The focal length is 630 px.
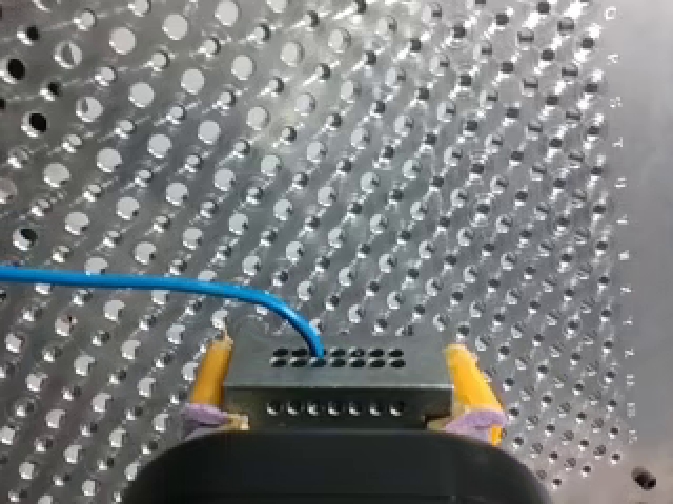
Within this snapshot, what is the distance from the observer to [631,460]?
1.239 feet

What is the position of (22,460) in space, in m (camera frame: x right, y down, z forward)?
(-0.138, 0.092, 0.275)

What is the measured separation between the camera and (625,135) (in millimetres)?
304

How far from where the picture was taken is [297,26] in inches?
9.80

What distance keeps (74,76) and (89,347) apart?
0.110 m

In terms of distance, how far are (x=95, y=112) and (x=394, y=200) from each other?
0.418 ft

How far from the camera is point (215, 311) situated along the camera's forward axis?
0.910 ft

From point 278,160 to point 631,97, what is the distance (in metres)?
0.168

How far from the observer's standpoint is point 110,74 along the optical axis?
23.6 centimetres

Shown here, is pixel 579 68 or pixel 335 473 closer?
pixel 335 473

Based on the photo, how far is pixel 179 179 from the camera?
10.07 inches

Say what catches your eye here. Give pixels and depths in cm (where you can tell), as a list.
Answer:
- blue cable (41, 280)
- dark grey connector (335, 397): 11.2 cm

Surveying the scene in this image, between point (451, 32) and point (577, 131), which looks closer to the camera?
point (451, 32)

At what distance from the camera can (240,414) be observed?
0.115 m

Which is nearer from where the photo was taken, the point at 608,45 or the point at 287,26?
the point at 287,26

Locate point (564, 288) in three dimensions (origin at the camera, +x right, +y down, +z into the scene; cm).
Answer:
(11.6, 1.9, 32.4)

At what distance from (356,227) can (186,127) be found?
0.084m

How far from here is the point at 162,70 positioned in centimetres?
24.1
